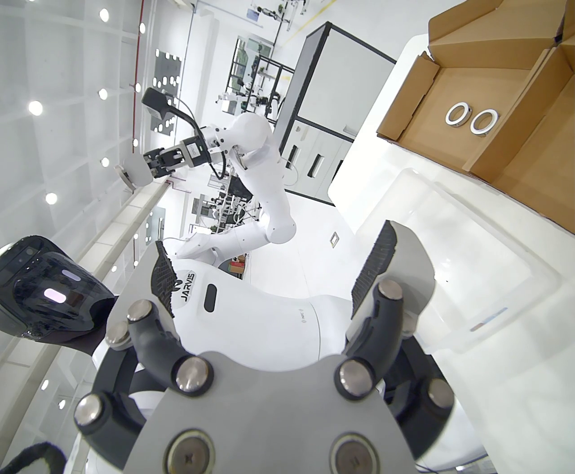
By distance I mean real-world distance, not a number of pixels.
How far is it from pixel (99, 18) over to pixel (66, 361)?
608.5 centimetres
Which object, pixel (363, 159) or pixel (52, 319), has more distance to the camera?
pixel (363, 159)
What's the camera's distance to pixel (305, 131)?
96.2 centimetres
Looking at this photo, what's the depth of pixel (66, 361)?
373.3 centimetres
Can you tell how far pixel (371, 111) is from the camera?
76.5 centimetres
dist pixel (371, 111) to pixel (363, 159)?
18.7 centimetres
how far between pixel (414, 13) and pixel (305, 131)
181.2 centimetres
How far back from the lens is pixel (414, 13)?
159.1 centimetres
